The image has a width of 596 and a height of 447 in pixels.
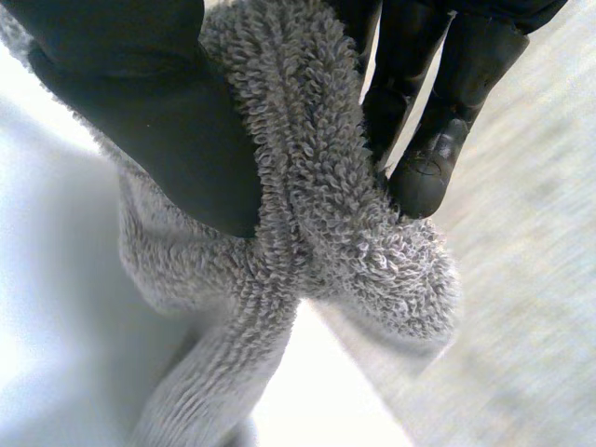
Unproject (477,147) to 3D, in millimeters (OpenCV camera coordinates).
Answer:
(273, -109, 546)

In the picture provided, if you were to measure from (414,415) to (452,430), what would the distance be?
0.052 metres

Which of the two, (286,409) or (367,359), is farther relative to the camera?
(367,359)

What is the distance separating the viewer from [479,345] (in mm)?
518

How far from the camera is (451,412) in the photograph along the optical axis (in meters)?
0.522

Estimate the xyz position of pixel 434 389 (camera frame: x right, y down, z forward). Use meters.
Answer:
(0.204, 0.248, 0.533)

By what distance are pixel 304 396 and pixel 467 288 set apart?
0.277 metres

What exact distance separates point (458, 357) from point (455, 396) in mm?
56

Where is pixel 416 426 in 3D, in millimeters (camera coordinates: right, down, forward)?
(180, 304, 536)

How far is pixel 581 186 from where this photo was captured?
1.616 ft

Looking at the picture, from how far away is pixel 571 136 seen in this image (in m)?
0.504

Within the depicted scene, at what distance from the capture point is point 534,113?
1.716 ft

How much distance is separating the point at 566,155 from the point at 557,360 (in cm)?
28.0

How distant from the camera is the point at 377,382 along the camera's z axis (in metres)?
0.562

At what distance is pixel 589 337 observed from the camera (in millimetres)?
474

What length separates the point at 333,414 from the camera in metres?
0.491

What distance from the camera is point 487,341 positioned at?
0.515 meters

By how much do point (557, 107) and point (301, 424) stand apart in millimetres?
545

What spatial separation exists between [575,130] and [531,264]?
7.65 inches

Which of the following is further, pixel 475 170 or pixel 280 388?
pixel 475 170
